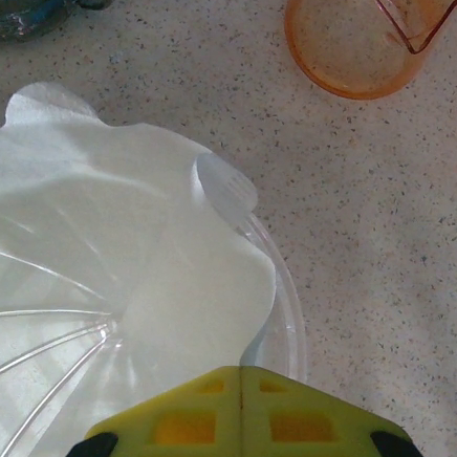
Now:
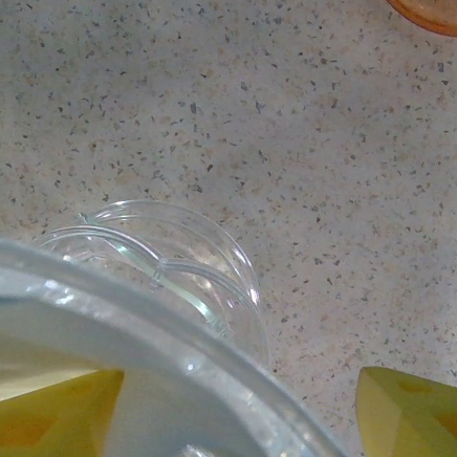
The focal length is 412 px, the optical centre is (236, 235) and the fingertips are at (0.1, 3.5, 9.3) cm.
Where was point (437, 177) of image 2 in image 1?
[354, 195]
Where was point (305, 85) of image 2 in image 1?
[256, 131]
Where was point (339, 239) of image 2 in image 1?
[285, 240]
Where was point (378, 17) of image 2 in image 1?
[304, 87]
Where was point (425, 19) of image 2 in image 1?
[335, 88]
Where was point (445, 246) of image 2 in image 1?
[365, 245]
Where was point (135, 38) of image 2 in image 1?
[135, 98]
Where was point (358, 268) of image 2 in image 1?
[302, 263]
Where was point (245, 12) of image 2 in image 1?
[212, 82]
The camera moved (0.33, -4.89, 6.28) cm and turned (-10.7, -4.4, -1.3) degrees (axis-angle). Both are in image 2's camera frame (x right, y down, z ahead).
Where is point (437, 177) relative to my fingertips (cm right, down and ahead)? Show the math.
In image 1: (354, 195)
Lens distortion: small
Corrected for the turn = (354, 195) rotated by (10.7, 4.4, 1.3) degrees = (396, 116)
Shift in y = 116 - 177 = -61 px
Pixels from centre = 116 - 235 = -119 px
Depth = (focal length * move down - pixels from centre * move ahead) / shift = (412 * (-4.89) - (-119) * 6.28) / (-61) = (-2014.68 - (-747.32)) / (-61) = -1267.36 / (-61) = 20.8 cm
Right of the camera = (x - centre x) * depth / focal length = (437 - 236) * 20.8 / 412 = 10.1 cm
Down from the camera = (y - centre y) * depth / focal length = (177 - 235) * 20.8 / 412 = -2.9 cm
Offset = (right, down, depth) - fingertips = (10.1, -2.9, 20.8) - (0.1, 3.5, 9.3) = (10.0, -6.4, 11.5) cm
Would closing now pinch that exact spot? no
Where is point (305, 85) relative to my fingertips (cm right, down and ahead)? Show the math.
In image 1: (256, 131)
Lens distortion: small
Corrected for the turn = (256, 131) rotated by (10.7, 4.4, 1.3) degrees = (294, 44)
Shift in y = 44 - 85 = -41 px
Pixels from centre = 44 - 235 = -191 px
Depth = (focal length * move down - pixels from centre * move ahead) / shift = (412 * (-4.89) - (-191) * 6.28) / (-41) = (-2014.68 - (-1199.48)) / (-41) = -815.2 / (-41) = 19.9 cm
Right of the camera = (x - centre x) * depth / focal length = (305 - 236) * 19.9 / 412 = 3.3 cm
Down from the camera = (y - centre y) * depth / focal length = (85 - 235) * 19.9 / 412 = -7.2 cm
Offset = (right, down, depth) - fingertips = (3.3, -7.2, 19.9) - (0.1, 3.5, 9.3) = (3.2, -10.7, 10.6) cm
Would closing now pinch that exact spot? no
